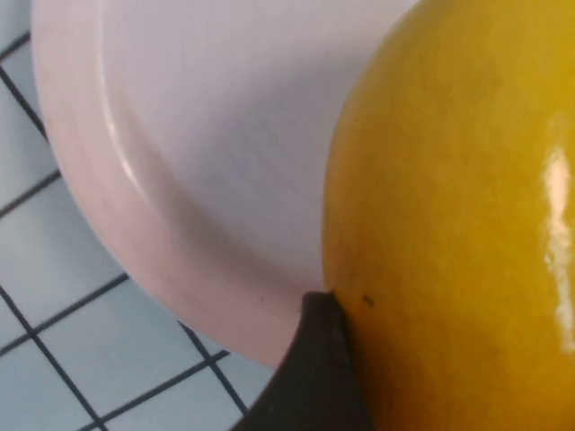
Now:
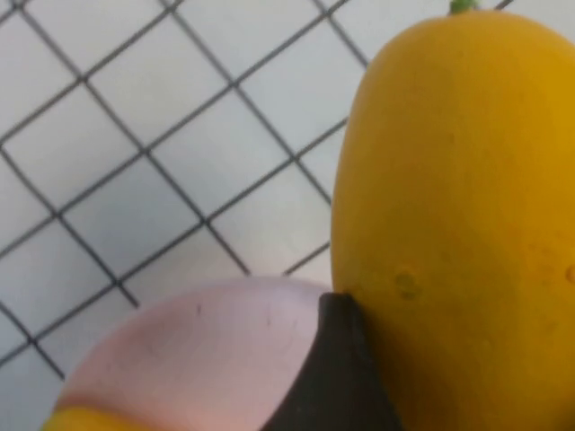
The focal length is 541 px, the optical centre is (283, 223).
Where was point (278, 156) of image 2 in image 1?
out of view
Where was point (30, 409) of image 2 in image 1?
out of view
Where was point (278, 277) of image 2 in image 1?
out of view
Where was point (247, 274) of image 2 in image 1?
out of view
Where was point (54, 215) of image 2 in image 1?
out of view
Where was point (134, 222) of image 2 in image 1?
out of view
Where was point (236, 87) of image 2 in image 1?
out of view
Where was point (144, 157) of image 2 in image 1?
out of view
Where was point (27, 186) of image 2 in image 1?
out of view
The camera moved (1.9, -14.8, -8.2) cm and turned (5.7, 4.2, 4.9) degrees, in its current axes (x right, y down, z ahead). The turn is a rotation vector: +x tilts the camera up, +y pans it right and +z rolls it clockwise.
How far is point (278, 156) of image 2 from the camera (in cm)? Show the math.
In image 1: out of view, so can't triangulate
Depth: about 22.1 cm
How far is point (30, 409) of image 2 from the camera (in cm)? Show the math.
In image 1: out of view, so can't triangulate
Depth: about 24.2 cm
